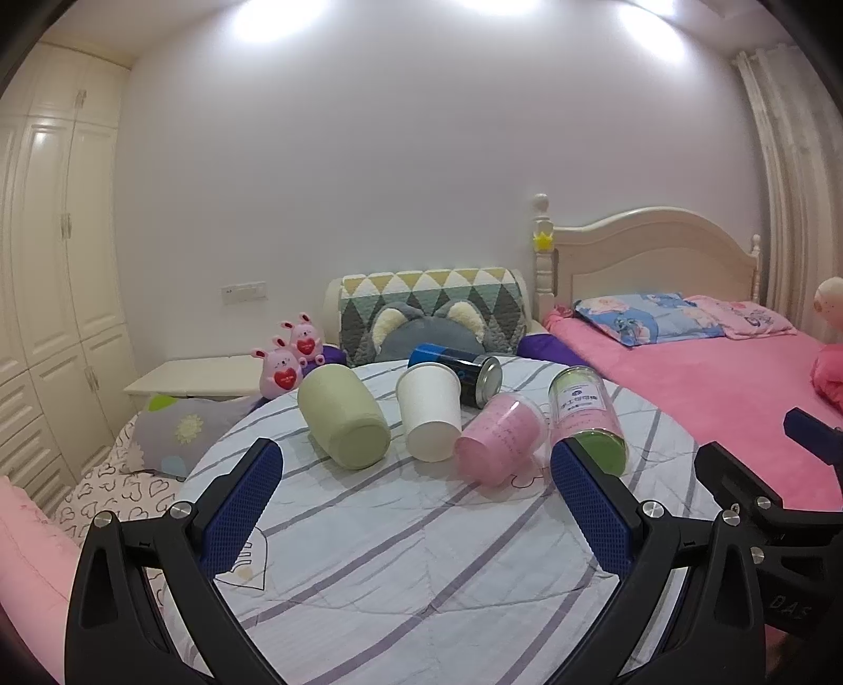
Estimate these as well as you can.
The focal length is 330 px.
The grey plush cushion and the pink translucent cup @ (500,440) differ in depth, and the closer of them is the pink translucent cup.
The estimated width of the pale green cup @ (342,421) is 2.8 inches.
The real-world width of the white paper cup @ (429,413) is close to 2.3 inches.
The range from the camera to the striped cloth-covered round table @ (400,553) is 7.7 inches.
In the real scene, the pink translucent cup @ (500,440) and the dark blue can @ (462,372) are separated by 5.4 inches, point to point.
